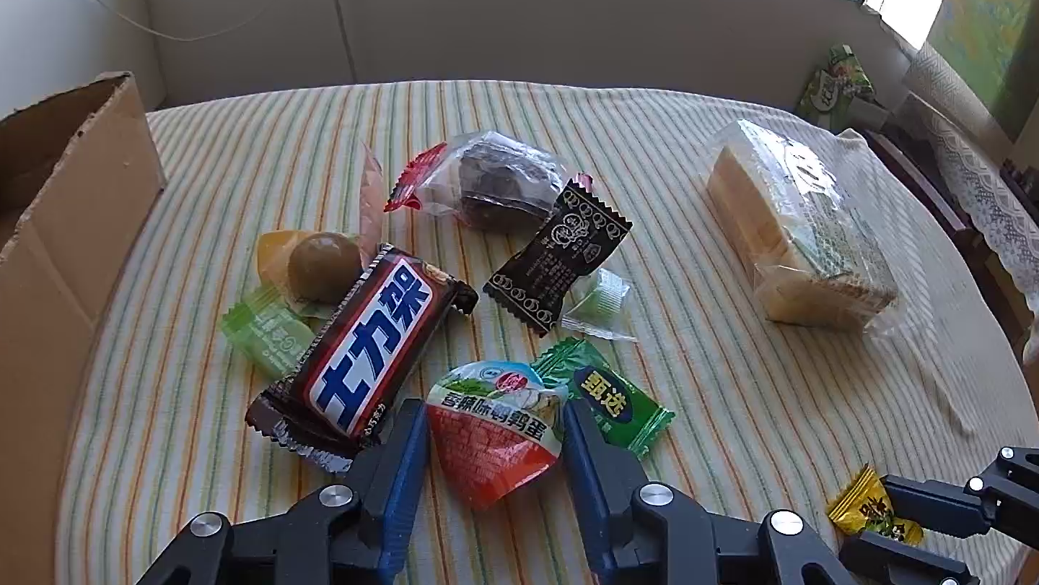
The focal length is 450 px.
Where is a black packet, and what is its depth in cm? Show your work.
Pixel: (582, 230)
Edges: (513, 313), (602, 201)
Size in pixels = sqrt((602 - 513)^2 + (313 - 201)^2) = 143 px
Real size ≈ 5.0 cm
Distance = focal length * real size / size in pixels = 450 * 5.0 / 143 = 15.7 cm
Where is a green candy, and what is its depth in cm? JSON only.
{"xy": [626, 415], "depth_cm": 12.9}
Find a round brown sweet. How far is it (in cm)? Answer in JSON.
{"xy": [325, 262], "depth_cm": 14.0}
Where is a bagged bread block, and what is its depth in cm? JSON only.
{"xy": [819, 269], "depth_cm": 14.7}
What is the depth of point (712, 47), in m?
0.600
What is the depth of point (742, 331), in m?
0.162
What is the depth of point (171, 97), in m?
0.486
